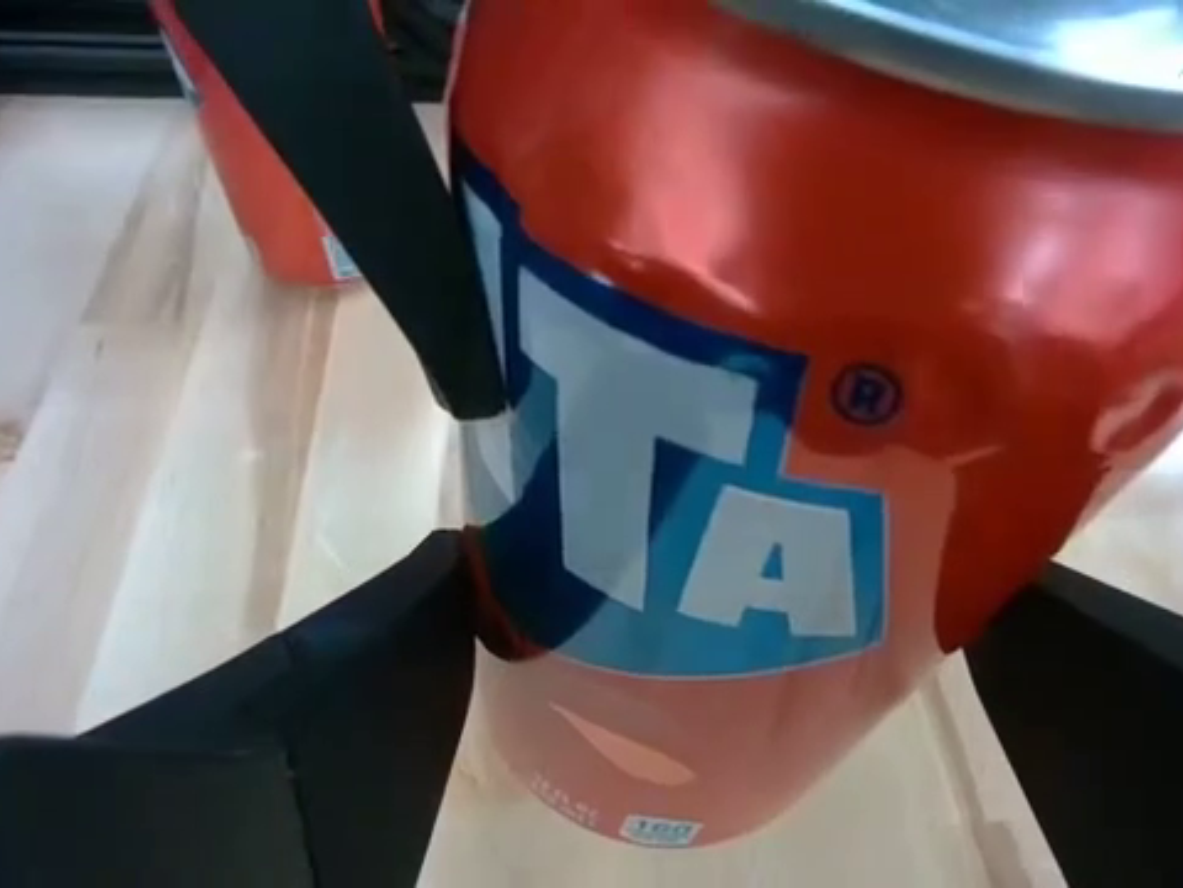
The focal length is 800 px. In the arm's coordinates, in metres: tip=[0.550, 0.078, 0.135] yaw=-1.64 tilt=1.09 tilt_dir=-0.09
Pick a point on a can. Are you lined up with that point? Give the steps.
Can: pixel (883, 233)
Where the gripper would land if lowered vertically: (683, 836)
Error right in the image ≈ 0.002 m
Error up in the image ≈ -0.013 m (measured in the arm's xy plane; from this camera angle, the point appears above the landing spot)
Image right, in the arm's axes = (cos(yaw), sin(yaw)) = (cos(-1.64), sin(-1.64)) = (-0.069, -0.998)
Image up, in the arm's axes = (-sin(yaw), cos(yaw)) = (0.998, -0.069)
Move = error right * image right + error up * image up = 0.002 * (-0.069, -0.998) + (-0.013) * (0.998, -0.069) = (-0.013, -0.001) m
Goal = tip + move = (0.550, 0.078) + (-0.013, -0.001) = (0.537, 0.077) m
Length of the move = sqrt((-0.013)^2 + (-0.001)^2) = 0.013 m
Lined up (within 0.02 m)? 0.013 < 0.02, so yes
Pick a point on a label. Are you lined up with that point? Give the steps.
Label: pixel (686, 566)
Where the gripper would land if lowered vertically: (683, 836)
Error right in the image ≈ -0.010 m
Error up in the image ≈ -0.020 m (measured in the arm's xy plane; from this camera angle, the point appears above the landing spot)
Image right, in the arm's axes = (cos(yaw), sin(yaw)) = (cos(-1.64), sin(-1.64)) = (-0.069, -0.998)
Image up, in the arm's axes = (-sin(yaw), cos(yaw)) = (0.998, -0.069)
Move = error right * image right + error up * image up = -0.010 * (-0.069, -0.998) + (-0.020) * (0.998, -0.069) = (-0.019, 0.011) m
Goal = tip + move = (0.550, 0.078) + (-0.019, 0.011) = (0.531, 0.089) m
Length of the move = sqrt((-0.019)^2 + 0.011^2) = 0.022 m
Lined up (within 0.02 m)? 0.022 >= 0.02, so no
